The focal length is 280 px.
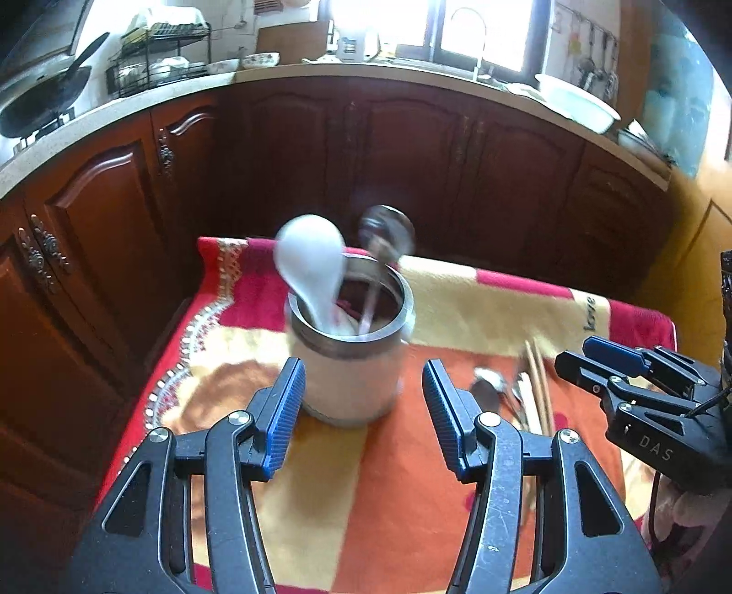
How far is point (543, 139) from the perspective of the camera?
66.7 cm

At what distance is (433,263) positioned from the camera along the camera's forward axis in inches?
13.11

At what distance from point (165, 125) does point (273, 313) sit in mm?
658

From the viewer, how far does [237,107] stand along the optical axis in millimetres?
756

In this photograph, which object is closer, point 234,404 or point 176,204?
point 234,404

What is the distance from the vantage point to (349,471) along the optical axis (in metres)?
0.22

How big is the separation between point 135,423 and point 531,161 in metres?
1.14

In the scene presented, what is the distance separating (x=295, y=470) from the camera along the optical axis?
0.691ft

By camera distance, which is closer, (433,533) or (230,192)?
(433,533)

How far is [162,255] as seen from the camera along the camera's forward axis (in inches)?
25.87

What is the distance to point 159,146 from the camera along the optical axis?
514 millimetres

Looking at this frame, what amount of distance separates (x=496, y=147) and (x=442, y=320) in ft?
2.45

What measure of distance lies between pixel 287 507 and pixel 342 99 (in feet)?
3.18

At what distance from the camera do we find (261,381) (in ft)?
0.89

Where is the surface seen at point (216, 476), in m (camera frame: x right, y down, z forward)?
(-0.036, 0.044, 0.053)

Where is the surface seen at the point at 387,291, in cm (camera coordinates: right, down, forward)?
(1.9, -0.6, 20.8)

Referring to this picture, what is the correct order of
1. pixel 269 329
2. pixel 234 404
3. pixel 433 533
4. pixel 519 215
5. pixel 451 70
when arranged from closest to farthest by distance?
1. pixel 433 533
2. pixel 234 404
3. pixel 269 329
4. pixel 519 215
5. pixel 451 70

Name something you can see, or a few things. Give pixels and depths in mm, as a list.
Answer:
- white spoon (311, 270): 189 mm
- loose spoon (492, 378): 288 mm
- metal spoon (387, 233): 192 mm
